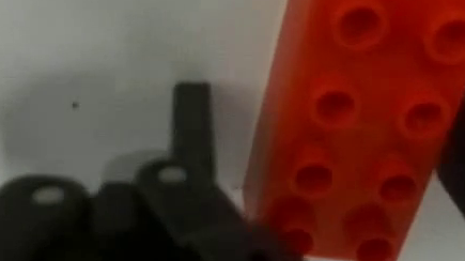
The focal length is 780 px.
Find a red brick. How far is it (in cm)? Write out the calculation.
Position in the image: (374, 92)
Opposite edges: (270, 74), (454, 119)
Apparent size = sqrt((454 - 270)**2 + (119 - 74)**2) = 189 px
True size ~ 3.4 cm
Depth = focal length * true size / apparent size = 780 * 3.4 / 189 = 14.0 cm
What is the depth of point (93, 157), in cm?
17.0
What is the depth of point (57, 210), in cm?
11.2
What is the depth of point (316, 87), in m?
0.14
